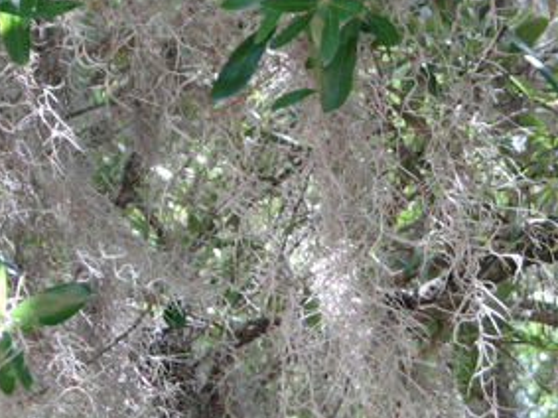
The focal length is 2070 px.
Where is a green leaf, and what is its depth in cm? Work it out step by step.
Location: (52, 306)
Edges: (14, 320), (91, 288)
Span in the image = sqrt((91 - 14)^2 + (320 - 288)^2) = 83 px
True span: about 6.1 cm
Depth = focal length * true span / span in the image = 2070 * 6.1 / 83 = 152.1 cm
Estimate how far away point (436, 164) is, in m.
1.595
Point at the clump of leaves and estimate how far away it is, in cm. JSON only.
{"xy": [6, 326], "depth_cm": 150.2}
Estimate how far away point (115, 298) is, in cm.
176.8
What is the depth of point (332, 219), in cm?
159.9
